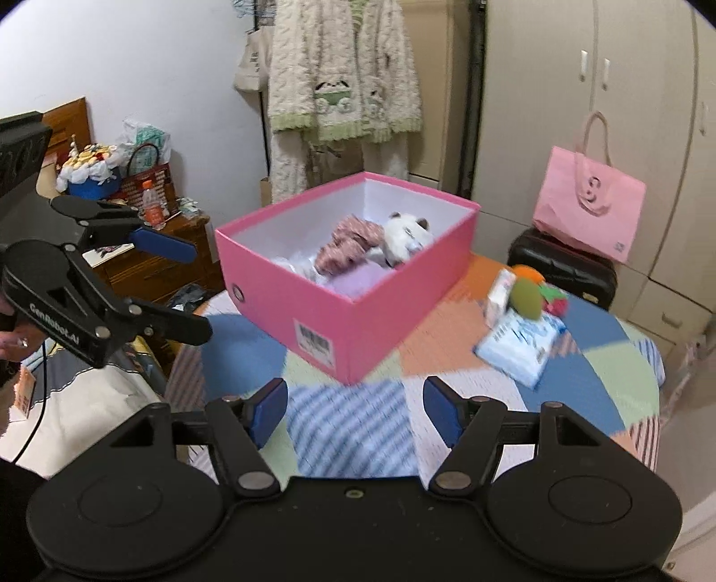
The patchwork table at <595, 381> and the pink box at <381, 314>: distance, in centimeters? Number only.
27.8
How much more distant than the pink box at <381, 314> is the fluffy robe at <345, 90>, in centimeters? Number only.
55.0
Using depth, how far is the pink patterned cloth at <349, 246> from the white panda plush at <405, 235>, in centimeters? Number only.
9.6
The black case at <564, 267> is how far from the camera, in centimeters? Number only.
80.1
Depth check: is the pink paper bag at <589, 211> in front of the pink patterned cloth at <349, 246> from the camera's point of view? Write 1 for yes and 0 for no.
0
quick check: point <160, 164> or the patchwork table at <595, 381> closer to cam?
patchwork table at <595, 381>
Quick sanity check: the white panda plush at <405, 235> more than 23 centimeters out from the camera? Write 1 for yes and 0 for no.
1
